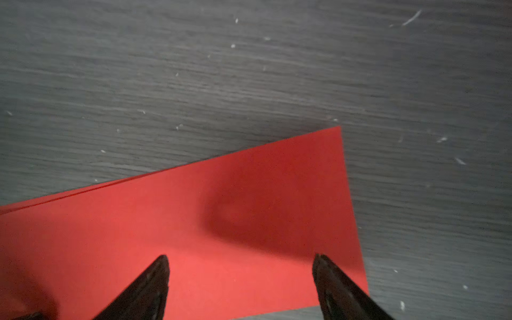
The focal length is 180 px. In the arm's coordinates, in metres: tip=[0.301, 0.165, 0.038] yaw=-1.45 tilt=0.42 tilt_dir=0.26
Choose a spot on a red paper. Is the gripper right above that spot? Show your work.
Red paper: pixel (240, 215)
Where the gripper would land: (250, 239)
Gap right in the picture ≈ -0.006 m
Gap up in the picture ≈ 0.016 m
Picture right, in the arm's axes = (cos(yaw), sin(yaw)) = (cos(-1.45), sin(-1.45)) = (0.121, -0.993)
Picture up, in the arm's axes = (-sin(yaw), cos(yaw)) = (0.993, 0.121)
Move = gap right * picture right + gap up * picture up = -0.006 * (0.121, -0.993) + 0.016 * (0.993, 0.121) = (0.015, 0.008) m
New position = tip + move = (0.301, 0.165) + (0.015, 0.008) = (0.316, 0.173) m
Length of the move = sqrt(0.015^2 + 0.008^2) = 0.017 m
Lined up (within 0.02 m)? 0.017 < 0.02, so yes
